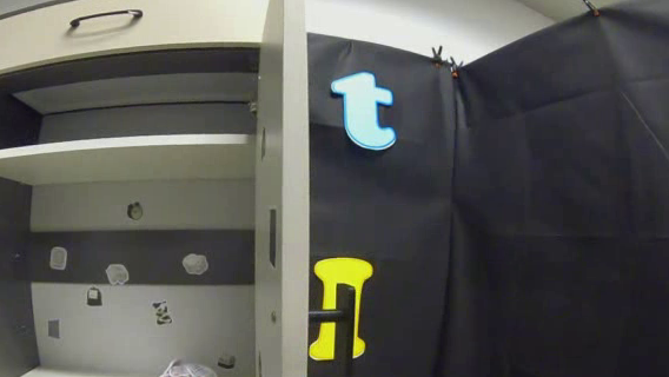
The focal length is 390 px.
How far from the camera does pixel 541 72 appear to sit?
935 millimetres

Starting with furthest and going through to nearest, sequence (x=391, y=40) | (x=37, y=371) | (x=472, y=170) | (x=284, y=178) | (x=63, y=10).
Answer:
(x=391, y=40) > (x=472, y=170) > (x=37, y=371) > (x=63, y=10) > (x=284, y=178)

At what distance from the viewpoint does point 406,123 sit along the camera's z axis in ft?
3.958

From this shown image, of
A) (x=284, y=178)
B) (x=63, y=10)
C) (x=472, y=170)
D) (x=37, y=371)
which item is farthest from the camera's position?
(x=472, y=170)

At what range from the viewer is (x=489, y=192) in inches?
42.67

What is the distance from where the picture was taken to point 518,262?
3.009 ft

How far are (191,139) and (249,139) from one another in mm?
72

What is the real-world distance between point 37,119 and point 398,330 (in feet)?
3.732

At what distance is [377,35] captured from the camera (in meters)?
1.299

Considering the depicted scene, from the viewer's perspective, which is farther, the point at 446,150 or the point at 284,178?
the point at 446,150

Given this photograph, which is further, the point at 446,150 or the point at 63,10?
the point at 446,150

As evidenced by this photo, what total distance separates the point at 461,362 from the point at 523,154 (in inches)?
28.03

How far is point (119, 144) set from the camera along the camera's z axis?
1.387 ft

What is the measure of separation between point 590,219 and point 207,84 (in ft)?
2.831

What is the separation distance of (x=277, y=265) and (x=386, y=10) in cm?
146.9

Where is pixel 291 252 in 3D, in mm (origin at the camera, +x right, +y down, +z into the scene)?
(-22, 38, 194)

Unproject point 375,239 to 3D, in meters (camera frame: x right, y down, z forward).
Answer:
(0.118, 0.164, 1.068)

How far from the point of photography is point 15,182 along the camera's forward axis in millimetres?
541

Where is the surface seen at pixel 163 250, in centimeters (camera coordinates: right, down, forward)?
(-33.8, 13.0, 68.1)

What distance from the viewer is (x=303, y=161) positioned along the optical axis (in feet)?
0.680

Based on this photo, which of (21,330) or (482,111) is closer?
(21,330)

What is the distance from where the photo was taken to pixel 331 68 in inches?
45.99

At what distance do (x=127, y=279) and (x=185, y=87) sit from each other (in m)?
0.437
